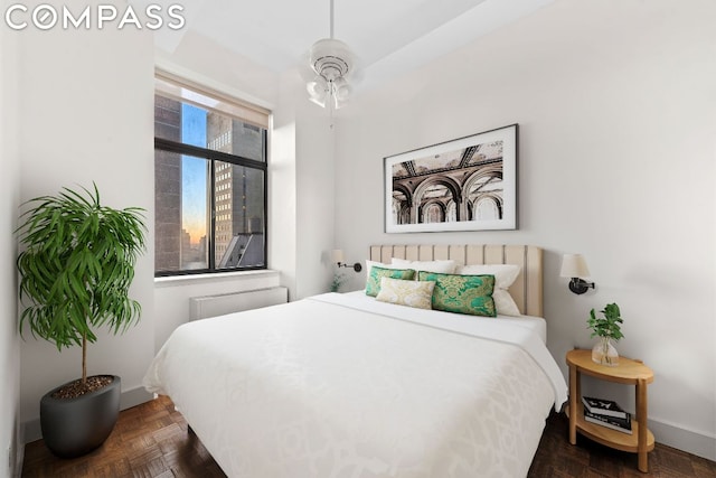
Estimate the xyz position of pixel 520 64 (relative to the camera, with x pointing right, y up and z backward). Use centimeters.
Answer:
(132, 142, -242)

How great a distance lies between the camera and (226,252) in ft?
11.2

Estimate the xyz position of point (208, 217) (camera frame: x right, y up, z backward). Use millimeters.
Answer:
(-1639, 233, -3270)

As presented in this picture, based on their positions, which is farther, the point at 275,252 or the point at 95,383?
the point at 275,252

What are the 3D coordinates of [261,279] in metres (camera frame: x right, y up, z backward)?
(-1.10, -0.46, -3.40)

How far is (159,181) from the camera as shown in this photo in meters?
2.93

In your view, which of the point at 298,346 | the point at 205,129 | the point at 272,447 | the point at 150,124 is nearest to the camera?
the point at 272,447

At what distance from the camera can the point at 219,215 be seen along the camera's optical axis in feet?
11.0

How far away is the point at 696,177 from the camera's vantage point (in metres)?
1.74

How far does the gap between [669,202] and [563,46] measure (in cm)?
133

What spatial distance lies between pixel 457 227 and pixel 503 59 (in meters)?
1.46

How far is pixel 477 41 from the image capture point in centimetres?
267

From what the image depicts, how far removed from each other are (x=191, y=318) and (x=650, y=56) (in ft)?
13.2

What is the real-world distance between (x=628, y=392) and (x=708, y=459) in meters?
0.42

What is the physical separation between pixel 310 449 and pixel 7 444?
1.43 meters

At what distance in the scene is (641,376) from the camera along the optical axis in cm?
163

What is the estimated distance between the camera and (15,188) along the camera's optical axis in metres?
1.60

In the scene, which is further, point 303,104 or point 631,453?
point 303,104

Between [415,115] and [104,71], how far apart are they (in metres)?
2.59

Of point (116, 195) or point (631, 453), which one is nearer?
point (631, 453)

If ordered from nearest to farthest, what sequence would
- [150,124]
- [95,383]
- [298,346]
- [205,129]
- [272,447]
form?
[272,447] → [298,346] → [95,383] → [150,124] → [205,129]

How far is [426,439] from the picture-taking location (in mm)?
853

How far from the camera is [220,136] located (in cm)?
335
